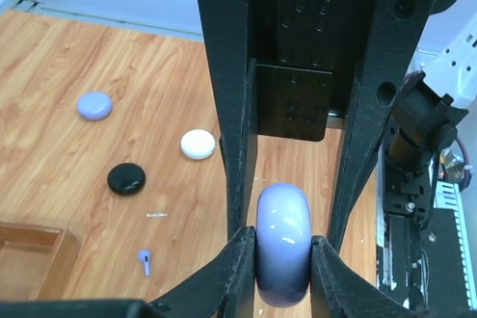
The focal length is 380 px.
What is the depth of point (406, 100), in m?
0.477
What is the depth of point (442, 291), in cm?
47.3
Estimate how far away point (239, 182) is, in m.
0.167
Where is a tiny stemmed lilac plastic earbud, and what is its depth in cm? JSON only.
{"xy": [145, 255], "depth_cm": 44.9}
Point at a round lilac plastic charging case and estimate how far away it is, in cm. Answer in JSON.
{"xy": [283, 215], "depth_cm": 13.3}
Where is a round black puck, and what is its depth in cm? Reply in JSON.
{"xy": [127, 176], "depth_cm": 50.1}
